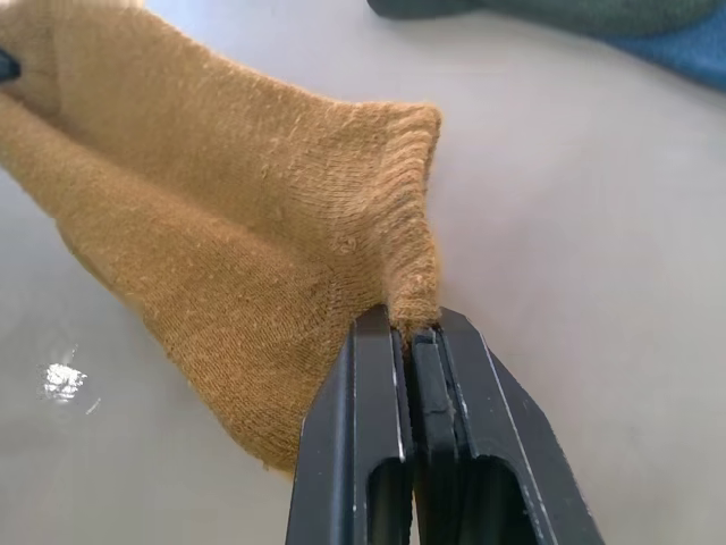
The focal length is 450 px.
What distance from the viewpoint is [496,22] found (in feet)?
0.662

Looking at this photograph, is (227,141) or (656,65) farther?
(656,65)

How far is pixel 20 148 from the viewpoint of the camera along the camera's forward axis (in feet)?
0.450

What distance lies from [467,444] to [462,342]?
0.019 meters

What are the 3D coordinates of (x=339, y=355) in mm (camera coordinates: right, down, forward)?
(-3, 13, 71)

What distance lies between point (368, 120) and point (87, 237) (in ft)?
0.289

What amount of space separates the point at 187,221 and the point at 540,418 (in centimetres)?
10.4

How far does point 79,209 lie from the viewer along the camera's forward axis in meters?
0.133

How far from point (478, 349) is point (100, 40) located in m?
0.151

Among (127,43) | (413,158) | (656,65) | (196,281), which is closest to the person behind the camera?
(413,158)

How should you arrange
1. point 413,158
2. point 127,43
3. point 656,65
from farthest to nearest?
point 656,65, point 127,43, point 413,158

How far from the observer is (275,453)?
97 mm

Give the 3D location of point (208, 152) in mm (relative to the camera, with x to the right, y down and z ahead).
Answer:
(-43, -35, 132)

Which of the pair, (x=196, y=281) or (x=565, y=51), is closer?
(x=196, y=281)

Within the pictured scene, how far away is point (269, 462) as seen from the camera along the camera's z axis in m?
0.099

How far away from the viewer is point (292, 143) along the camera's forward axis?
0.388 feet

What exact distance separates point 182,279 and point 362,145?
5.8 centimetres

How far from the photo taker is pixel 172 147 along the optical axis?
0.452ft

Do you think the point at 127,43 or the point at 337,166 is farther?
the point at 127,43

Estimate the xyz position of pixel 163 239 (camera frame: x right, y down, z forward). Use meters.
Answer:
(-0.053, -0.009, 0.125)

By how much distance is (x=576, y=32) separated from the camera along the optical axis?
193mm

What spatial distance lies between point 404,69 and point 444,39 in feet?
0.081

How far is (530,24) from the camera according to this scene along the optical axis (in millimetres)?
199
